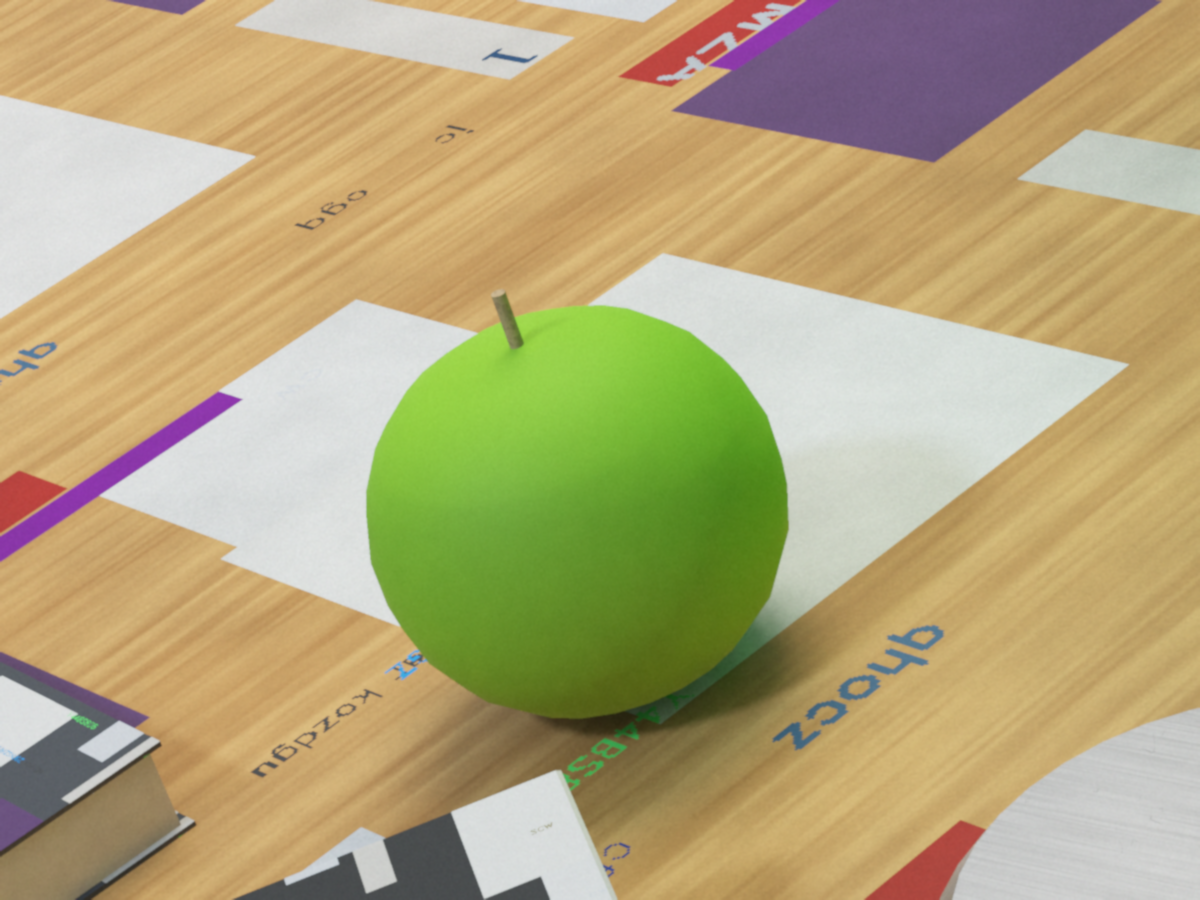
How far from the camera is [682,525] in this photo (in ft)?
2.157

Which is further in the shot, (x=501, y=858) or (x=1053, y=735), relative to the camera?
(x=1053, y=735)

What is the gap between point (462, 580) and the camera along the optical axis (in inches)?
25.99

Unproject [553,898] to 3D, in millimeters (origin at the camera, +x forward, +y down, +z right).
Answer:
(581, 64, -7)

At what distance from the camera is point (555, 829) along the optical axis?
596 millimetres

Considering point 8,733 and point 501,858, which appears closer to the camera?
point 501,858

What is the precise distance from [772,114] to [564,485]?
0.251m

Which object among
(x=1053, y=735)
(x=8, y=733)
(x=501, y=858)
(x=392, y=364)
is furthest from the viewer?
(x=392, y=364)

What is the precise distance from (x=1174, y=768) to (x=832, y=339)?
0.233m

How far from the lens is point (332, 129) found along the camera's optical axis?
957mm

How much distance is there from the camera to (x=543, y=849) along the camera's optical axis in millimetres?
593

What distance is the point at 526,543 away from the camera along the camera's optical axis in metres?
0.654

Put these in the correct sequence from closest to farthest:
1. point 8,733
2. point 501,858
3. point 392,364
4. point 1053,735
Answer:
1. point 501,858
2. point 1053,735
3. point 8,733
4. point 392,364

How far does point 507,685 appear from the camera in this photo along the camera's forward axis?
0.670m

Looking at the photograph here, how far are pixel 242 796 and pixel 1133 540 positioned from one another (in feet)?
0.528

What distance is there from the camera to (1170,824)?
0.556 m

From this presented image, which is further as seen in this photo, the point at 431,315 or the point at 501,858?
the point at 431,315

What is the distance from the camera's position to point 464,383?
0.670 metres

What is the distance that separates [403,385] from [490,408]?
0.549ft

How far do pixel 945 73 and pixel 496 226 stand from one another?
10.3 centimetres

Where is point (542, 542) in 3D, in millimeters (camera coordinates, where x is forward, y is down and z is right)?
(653, 15, -9)

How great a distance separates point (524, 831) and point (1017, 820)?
3.00 inches

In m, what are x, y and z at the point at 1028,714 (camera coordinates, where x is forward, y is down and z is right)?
(0.654, 0.043, 0.069)
